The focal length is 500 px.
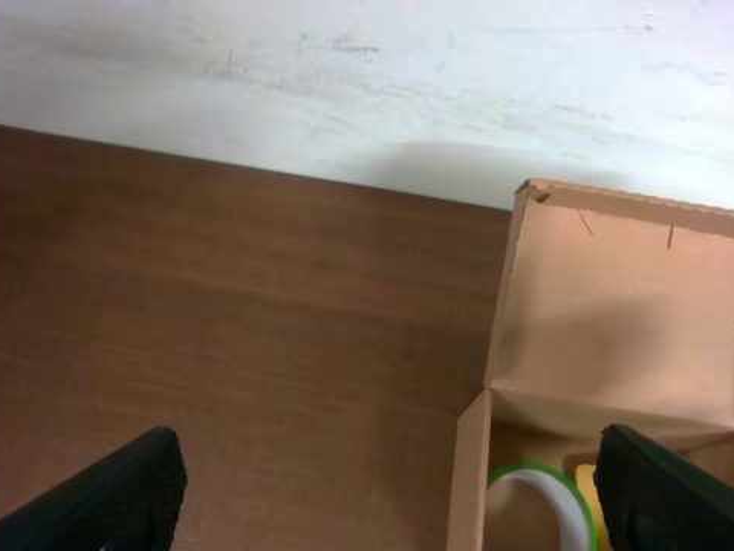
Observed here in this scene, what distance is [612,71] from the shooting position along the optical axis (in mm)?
369

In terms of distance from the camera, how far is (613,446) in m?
0.087

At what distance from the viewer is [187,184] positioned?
0.548 metres

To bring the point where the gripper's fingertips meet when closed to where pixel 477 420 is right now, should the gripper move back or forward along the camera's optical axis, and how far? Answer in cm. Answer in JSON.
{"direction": "forward", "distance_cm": 25.1}

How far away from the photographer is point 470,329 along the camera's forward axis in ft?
1.540

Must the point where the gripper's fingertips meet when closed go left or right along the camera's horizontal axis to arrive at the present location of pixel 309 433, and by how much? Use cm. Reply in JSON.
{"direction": "left", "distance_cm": 5.3}

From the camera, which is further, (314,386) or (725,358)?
(314,386)

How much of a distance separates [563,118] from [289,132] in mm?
261

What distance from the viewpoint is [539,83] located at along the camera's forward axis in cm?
39.2

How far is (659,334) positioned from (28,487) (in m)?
0.488

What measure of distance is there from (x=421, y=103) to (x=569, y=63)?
12.7 cm

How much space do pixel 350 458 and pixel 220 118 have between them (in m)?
0.348

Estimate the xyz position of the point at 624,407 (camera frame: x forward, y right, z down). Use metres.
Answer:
(0.330, 0.178, 0.091)

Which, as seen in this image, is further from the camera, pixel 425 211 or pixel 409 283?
pixel 425 211

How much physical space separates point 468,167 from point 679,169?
195 millimetres

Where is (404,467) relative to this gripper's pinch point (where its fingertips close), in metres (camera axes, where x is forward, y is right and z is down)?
(0.314, 0.027, 0.125)

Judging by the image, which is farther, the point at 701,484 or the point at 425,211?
the point at 425,211

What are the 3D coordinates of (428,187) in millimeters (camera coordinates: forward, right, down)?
(534, 68, -95)

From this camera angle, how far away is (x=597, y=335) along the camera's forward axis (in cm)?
33.2

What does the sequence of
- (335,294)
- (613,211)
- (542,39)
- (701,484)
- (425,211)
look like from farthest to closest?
1. (425,211)
2. (335,294)
3. (542,39)
4. (613,211)
5. (701,484)

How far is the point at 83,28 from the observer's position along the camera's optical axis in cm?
44.0

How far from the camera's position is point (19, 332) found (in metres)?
0.463

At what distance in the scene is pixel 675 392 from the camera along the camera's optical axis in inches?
12.89

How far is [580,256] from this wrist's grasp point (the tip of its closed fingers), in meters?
0.280

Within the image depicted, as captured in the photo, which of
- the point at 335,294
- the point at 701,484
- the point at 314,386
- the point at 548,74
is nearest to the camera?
the point at 701,484

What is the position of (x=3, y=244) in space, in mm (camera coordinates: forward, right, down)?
(508, -357, -31)

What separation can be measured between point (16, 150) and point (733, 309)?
701mm
